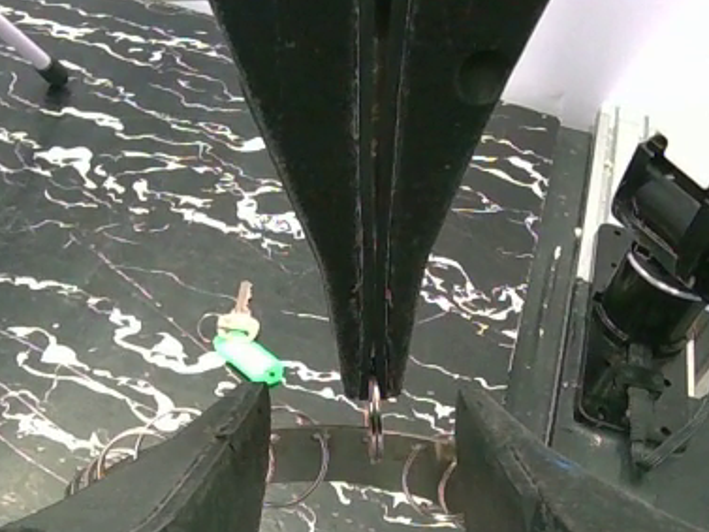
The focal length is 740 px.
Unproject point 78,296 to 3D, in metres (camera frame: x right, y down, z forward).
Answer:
(-0.171, 0.019, 0.458)

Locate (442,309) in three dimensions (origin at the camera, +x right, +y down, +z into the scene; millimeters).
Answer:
(60, 30, 497)

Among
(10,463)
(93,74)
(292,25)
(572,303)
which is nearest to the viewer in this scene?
(292,25)

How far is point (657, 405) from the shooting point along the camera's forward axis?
453 millimetres

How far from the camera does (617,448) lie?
435 millimetres

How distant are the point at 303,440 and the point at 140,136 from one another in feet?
1.54

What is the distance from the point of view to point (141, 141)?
0.58 meters

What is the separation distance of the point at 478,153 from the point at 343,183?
1.755 feet

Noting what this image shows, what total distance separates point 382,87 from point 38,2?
0.71m

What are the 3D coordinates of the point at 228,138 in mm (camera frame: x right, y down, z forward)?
(-100, -101, 599)

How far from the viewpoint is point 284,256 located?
51.0cm

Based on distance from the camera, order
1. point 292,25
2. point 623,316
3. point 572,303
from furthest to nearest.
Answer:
point 572,303 > point 623,316 > point 292,25

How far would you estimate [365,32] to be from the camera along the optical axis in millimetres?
100

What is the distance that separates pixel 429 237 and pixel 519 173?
0.52m

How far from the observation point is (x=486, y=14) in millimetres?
97

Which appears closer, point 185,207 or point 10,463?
point 10,463

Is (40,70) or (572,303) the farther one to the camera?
(40,70)

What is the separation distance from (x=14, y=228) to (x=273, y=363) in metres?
0.20

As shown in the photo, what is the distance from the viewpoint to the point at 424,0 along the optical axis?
0.310 feet

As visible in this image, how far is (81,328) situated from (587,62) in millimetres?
509

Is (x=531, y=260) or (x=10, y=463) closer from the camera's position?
(x=10, y=463)

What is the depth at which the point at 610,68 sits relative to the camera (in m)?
0.69

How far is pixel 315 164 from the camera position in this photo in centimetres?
11.5
